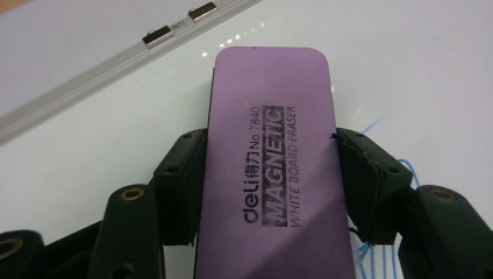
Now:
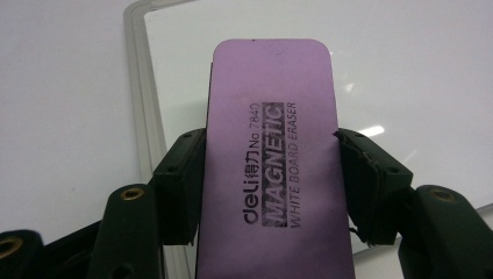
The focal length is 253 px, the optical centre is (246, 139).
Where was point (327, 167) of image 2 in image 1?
moved
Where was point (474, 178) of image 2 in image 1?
out of view
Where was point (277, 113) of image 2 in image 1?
moved
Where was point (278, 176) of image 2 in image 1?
moved
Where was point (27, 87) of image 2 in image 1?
out of view
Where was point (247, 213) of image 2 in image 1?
moved
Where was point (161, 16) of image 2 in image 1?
out of view
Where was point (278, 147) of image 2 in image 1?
moved
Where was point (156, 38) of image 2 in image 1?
out of view
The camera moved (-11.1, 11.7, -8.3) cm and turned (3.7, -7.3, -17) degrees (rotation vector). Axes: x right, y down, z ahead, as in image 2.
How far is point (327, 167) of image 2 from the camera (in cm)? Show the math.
Same point in image 1: it moved, so can't triangulate
Estimated depth ≈ 8.3 cm
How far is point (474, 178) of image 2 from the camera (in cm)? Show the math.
Same point in image 1: out of view, so can't triangulate
Estimated depth ≈ 14.5 cm
